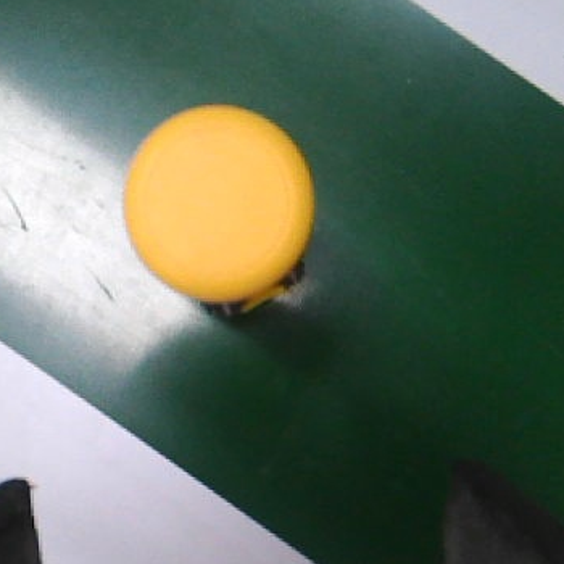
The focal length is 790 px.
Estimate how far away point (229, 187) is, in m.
0.115
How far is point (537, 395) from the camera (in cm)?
22.5
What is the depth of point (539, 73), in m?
0.292
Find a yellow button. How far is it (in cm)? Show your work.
Pixel: (219, 199)
Opposite edges: (219, 105), (219, 302)
Apparent size = 302 - 105 = 197 px
True size ≈ 2.9 cm
Distance from the camera = focal length × true size / apparent size = 790 × 2.9 / 197 = 11.6 cm
